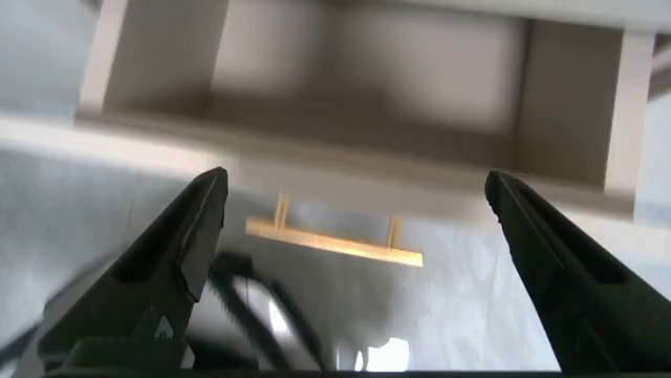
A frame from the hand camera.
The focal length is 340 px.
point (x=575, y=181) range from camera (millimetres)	232
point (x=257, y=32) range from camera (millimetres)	383
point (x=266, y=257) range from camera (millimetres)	738
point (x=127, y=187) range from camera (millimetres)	768
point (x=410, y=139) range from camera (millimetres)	356
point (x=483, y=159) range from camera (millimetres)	346
